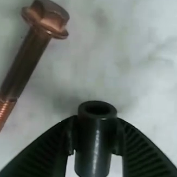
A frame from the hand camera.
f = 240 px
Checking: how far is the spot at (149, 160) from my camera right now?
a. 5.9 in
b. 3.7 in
b

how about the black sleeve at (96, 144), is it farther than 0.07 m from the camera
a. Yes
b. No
a

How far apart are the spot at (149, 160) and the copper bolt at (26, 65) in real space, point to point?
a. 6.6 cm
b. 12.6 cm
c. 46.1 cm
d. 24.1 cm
a

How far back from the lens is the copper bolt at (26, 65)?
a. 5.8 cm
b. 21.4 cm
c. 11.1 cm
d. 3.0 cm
c

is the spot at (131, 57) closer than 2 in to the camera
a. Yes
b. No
b

